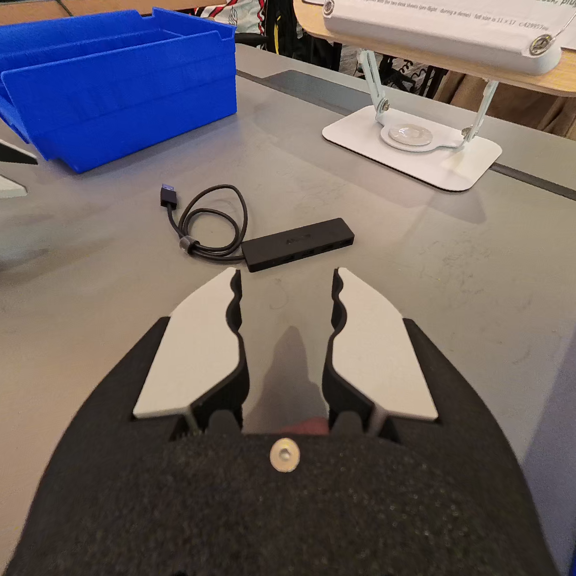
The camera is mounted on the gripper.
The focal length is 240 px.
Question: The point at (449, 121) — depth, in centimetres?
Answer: Roughly 40.8 cm.

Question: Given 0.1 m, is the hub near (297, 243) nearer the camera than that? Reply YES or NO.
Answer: NO.

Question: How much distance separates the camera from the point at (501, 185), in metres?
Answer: I'd say 0.304 m.

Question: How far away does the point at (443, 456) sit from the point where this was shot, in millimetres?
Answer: Around 53 mm.

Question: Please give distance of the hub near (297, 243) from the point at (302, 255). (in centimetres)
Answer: approx 1.2 cm

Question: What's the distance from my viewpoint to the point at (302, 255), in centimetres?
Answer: Estimated at 22.9 cm.

